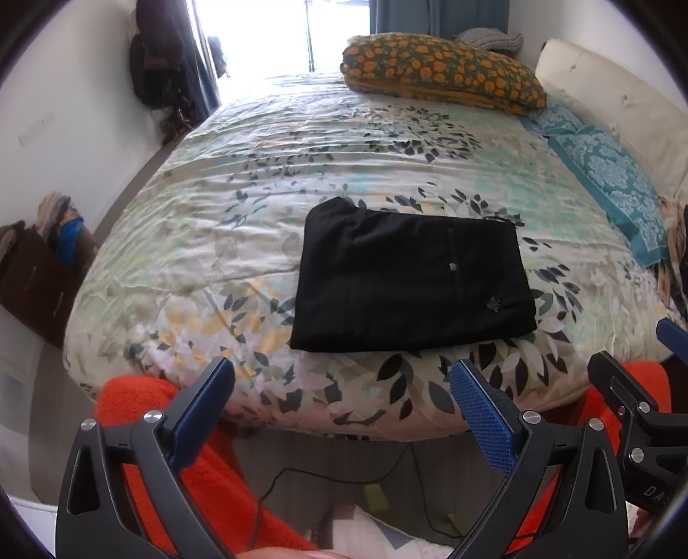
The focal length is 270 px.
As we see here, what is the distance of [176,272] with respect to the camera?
406 mm

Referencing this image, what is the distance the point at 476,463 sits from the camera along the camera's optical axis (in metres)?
0.56

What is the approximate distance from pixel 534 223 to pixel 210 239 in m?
0.66

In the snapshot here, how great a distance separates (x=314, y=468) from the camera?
1.968 feet

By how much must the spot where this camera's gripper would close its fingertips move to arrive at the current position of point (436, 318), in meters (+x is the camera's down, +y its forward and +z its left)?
(0.004, 0.158, -0.110)

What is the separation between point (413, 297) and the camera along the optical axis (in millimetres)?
304

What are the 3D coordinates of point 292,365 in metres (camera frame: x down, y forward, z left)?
(0.095, 0.298, 0.057)

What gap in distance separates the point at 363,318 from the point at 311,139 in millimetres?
577

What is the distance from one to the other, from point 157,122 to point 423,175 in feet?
8.80

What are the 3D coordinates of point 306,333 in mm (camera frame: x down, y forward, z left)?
(53, 287, 38)

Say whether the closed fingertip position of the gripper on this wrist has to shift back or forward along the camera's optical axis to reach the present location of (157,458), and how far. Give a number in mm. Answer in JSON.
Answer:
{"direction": "back", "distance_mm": 85}

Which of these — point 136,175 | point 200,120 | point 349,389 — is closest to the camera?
point 349,389

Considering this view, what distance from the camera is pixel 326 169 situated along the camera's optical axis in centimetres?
55.2

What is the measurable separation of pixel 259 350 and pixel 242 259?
0.17 m

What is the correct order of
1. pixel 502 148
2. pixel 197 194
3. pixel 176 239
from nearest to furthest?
pixel 176 239
pixel 197 194
pixel 502 148

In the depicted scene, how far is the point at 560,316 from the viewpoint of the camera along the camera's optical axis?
0.32 m

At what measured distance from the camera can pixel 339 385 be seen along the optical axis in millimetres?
285

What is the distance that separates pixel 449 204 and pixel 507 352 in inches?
12.10

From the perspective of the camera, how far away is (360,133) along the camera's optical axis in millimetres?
671

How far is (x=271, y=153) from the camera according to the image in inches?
24.22

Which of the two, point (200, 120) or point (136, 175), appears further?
point (200, 120)

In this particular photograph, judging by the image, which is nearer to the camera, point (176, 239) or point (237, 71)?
point (176, 239)

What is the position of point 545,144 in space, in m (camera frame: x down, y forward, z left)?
(-0.553, 0.697, -0.807)

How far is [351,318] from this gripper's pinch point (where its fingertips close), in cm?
16.5

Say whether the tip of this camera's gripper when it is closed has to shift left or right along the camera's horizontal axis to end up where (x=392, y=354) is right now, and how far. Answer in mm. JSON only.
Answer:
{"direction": "right", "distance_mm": 63}

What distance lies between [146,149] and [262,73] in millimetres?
1638

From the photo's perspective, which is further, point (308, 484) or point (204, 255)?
point (308, 484)
